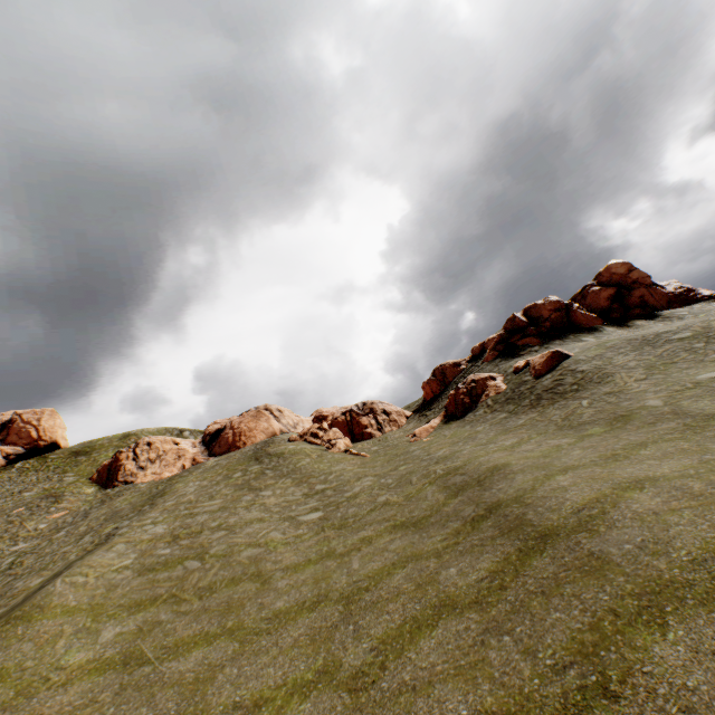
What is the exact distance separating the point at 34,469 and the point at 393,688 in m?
70.0

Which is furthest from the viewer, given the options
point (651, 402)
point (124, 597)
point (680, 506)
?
point (651, 402)

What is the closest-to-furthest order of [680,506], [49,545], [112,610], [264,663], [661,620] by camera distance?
1. [661,620]
2. [680,506]
3. [264,663]
4. [112,610]
5. [49,545]

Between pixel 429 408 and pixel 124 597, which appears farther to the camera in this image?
pixel 429 408

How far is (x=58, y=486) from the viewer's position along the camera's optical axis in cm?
4550

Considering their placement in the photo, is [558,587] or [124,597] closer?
[558,587]

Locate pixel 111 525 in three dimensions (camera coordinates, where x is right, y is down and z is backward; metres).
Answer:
(-17.89, 12.21, -25.97)

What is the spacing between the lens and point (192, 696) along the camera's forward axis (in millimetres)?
8398

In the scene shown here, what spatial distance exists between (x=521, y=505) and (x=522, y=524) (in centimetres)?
113

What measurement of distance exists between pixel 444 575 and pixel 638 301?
136 feet

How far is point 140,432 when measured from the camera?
67.4 m

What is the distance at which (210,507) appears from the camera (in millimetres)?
23953

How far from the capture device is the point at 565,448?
14836mm

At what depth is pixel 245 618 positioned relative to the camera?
36.7 feet

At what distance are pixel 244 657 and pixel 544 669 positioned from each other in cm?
754

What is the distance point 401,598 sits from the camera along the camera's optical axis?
30.8 feet

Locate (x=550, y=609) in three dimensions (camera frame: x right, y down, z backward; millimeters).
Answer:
(3567, 4663, -6617)

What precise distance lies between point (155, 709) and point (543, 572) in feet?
30.8

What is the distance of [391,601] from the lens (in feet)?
31.0

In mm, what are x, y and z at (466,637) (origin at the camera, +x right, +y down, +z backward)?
(2173, 5584, -7133)

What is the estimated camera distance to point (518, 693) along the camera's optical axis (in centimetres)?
552

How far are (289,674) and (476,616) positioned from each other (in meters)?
4.54

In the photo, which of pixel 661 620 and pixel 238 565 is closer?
pixel 661 620
